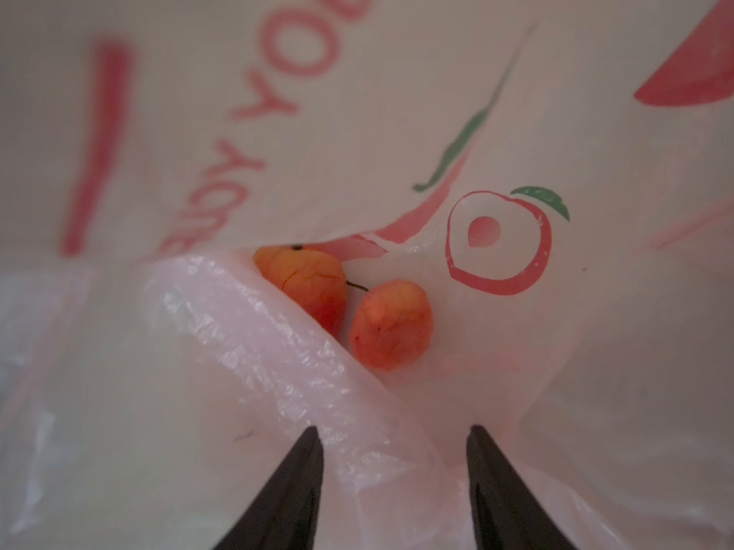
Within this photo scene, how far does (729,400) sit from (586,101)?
0.15 metres

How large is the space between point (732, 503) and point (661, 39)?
0.21 m

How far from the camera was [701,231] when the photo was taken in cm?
12.8

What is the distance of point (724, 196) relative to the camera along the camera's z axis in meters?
0.13

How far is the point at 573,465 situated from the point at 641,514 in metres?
0.03

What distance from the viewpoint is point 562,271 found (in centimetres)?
14.4

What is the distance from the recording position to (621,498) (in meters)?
0.12

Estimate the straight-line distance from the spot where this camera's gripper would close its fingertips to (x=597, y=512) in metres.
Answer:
0.10

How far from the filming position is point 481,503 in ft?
0.26

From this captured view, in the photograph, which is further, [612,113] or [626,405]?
[612,113]

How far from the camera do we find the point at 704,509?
0.11m

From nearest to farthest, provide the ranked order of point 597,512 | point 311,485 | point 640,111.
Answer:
point 311,485 → point 597,512 → point 640,111

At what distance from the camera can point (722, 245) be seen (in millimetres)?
124

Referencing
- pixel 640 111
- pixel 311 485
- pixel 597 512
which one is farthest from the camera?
pixel 640 111

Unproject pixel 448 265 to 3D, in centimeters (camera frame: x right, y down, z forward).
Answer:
(4.5, -0.5, 16.5)

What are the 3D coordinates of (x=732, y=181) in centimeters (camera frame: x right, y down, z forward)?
(17.0, -4.1, 12.8)

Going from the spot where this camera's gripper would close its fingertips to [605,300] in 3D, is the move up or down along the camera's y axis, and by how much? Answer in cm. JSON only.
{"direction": "up", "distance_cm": 3.7}

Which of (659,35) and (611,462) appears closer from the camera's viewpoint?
(611,462)

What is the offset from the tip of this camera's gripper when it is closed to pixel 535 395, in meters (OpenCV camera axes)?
(0.070, 0.003, 0.041)

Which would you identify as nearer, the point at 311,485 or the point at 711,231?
the point at 311,485

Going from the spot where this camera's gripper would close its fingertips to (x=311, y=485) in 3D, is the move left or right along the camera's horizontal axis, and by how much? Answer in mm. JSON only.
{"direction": "left", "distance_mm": 22}

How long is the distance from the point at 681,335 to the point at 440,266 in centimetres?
10.8

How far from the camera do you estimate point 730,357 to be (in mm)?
115

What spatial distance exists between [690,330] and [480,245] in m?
0.10

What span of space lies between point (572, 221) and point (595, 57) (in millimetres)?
101

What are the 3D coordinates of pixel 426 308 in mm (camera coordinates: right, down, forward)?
(30, 16, 151)

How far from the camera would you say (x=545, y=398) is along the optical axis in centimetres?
13.4
